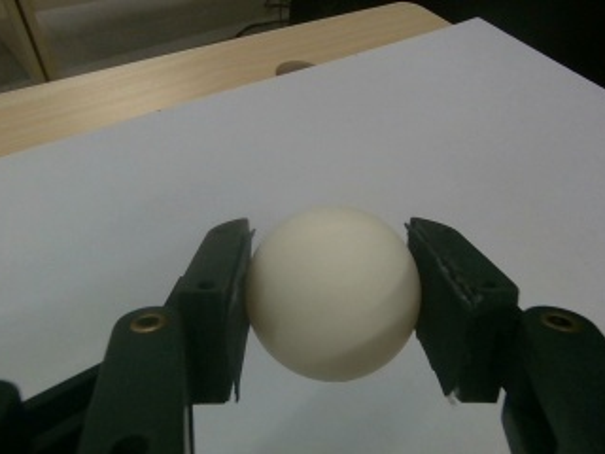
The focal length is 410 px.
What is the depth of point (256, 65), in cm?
39.5
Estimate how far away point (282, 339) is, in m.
0.081
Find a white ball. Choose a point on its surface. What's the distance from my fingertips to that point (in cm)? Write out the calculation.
Where the fingertips would meet: pixel (324, 254), depth: about 11.4 cm
White ball: pixel (331, 297), depth: about 7.8 cm
Forward = object depth - fingertip depth = 7.8 - 11.4 = -3.6 cm
Right of the fingertips: about -0.2 cm
Down from the fingertips: about 0.6 cm
Distance = sqrt(forward^2 + right^2 + down^2) = sqrt((-3.6)^2 + (-0.2)^2 + 0.6^2) = 3.7 cm
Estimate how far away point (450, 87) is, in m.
0.377
